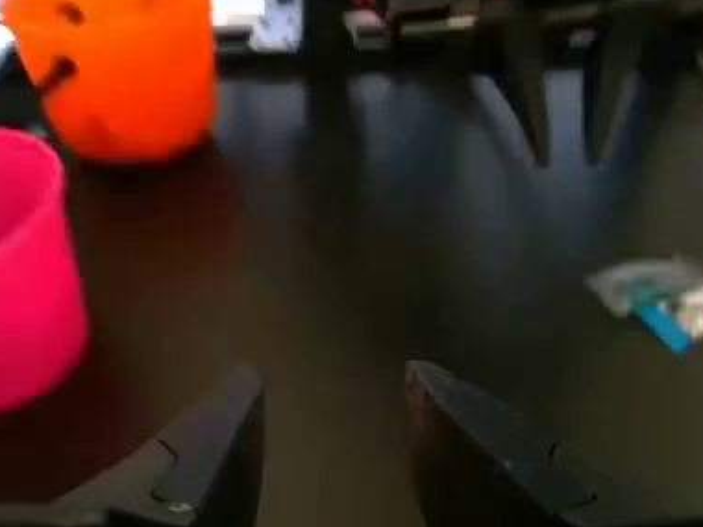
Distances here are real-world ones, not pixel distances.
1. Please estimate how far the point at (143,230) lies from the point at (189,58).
Around 0.143 metres.
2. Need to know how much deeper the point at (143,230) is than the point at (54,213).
0.160 metres.
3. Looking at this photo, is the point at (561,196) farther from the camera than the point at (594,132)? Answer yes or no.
yes
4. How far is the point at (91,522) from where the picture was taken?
I'd estimate 0.033 metres.
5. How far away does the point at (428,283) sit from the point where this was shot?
Around 0.418 metres.
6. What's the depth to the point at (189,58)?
Close to 0.472 metres.
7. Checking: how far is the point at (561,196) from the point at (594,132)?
Looks like 0.164 metres.
